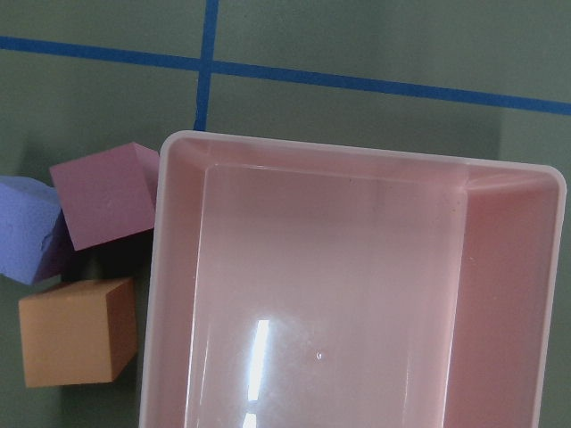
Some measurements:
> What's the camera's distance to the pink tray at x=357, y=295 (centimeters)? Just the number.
35.1
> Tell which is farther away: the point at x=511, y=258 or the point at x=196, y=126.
point at x=196, y=126
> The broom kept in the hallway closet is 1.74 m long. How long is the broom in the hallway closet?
The broom is 1.74 m long.
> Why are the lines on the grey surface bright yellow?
The lines on the grey surface are blue, not yellow.
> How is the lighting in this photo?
Rather dim, with some glare
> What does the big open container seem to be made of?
It seems to be made of smooth, shiny plastic.
